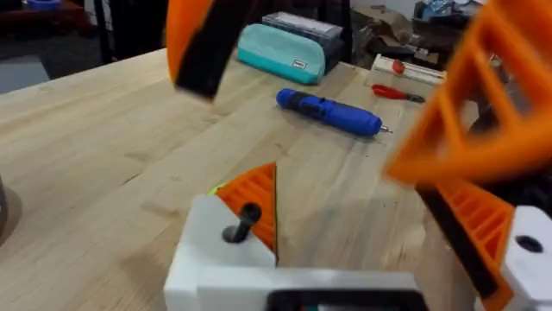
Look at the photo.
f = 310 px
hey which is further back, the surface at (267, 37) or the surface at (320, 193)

The surface at (267, 37).

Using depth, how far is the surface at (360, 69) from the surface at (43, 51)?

Roughly 2.694 m.

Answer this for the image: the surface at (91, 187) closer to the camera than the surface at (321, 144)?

Yep.

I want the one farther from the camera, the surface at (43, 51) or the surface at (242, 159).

The surface at (43, 51).

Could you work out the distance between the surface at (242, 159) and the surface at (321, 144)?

Roughly 0.148 m.

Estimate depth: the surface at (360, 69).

Roughly 0.902 m.

